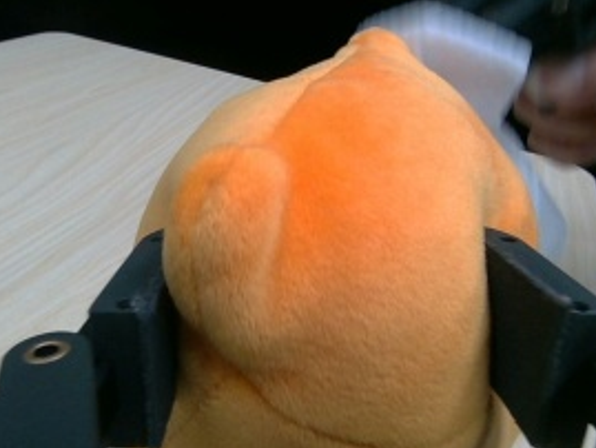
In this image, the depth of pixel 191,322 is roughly 7.3 cm.
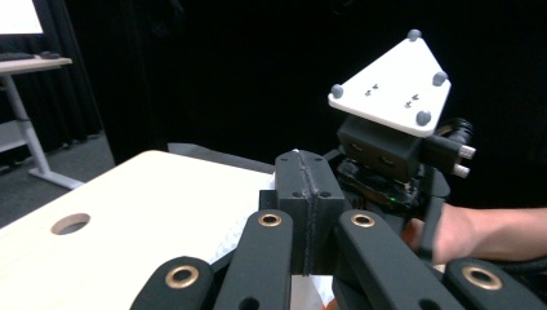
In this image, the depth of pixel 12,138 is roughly 160.7 cm.
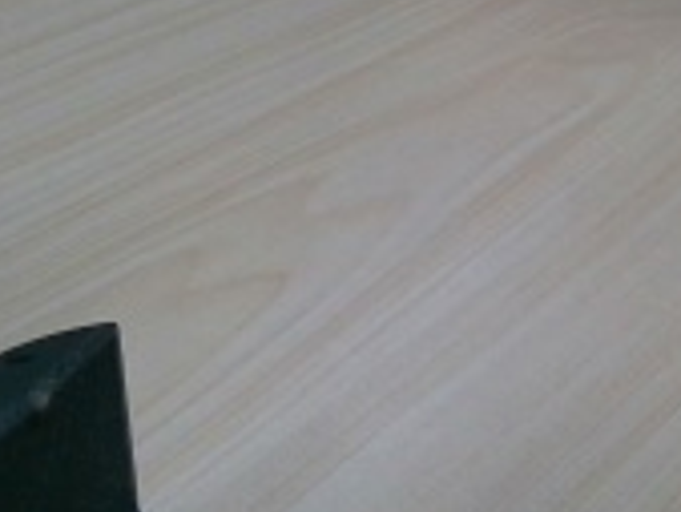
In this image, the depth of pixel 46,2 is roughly 30.7 cm.
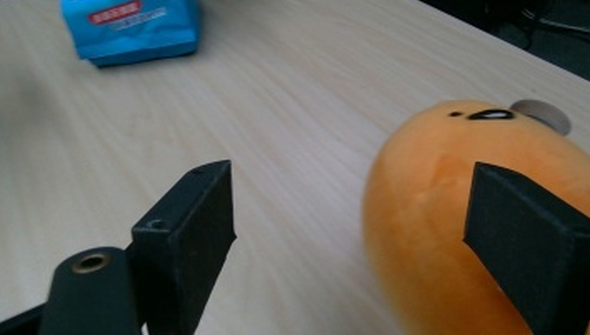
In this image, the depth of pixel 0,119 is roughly 32.5 cm.
